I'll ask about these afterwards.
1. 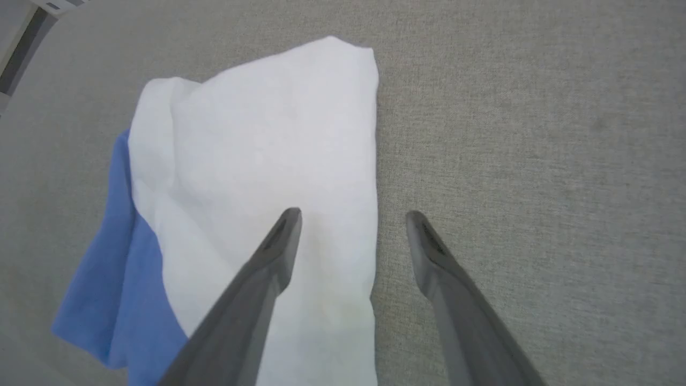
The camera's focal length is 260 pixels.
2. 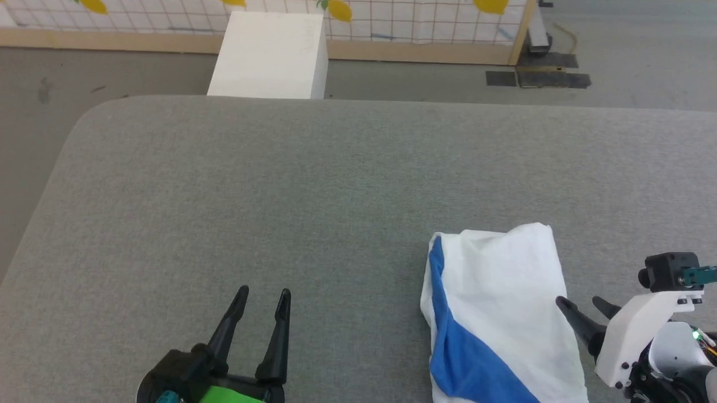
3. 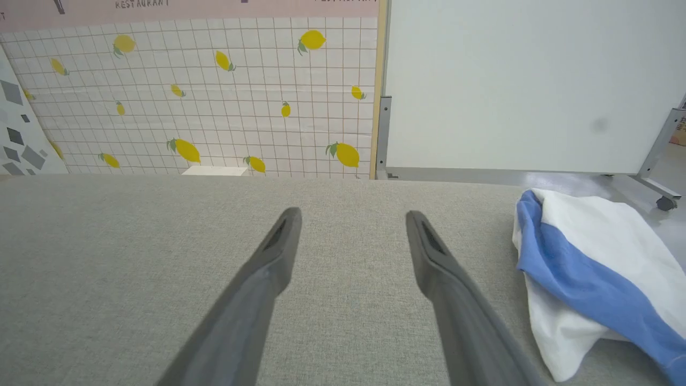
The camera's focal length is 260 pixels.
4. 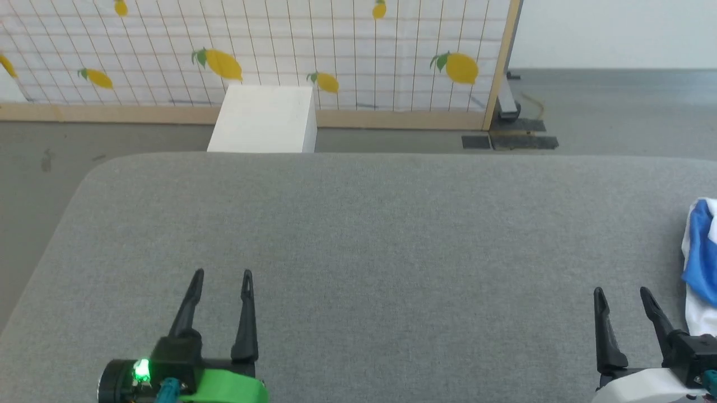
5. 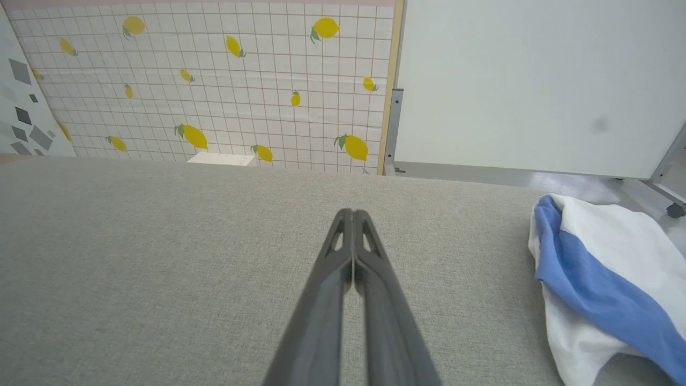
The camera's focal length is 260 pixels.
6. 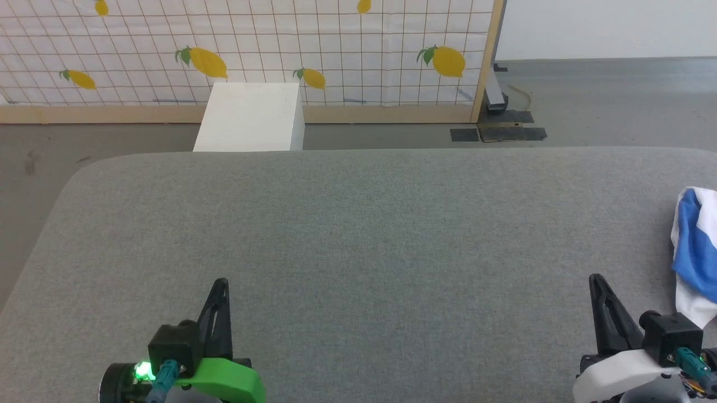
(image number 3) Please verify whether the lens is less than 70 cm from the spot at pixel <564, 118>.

No

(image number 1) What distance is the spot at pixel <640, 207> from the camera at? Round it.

12 cm

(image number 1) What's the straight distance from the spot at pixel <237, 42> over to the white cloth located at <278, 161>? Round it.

16 cm

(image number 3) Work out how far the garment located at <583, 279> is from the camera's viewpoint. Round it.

21 cm

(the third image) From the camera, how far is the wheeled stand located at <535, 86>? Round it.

93 cm

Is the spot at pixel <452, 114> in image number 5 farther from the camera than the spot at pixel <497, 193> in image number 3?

Yes

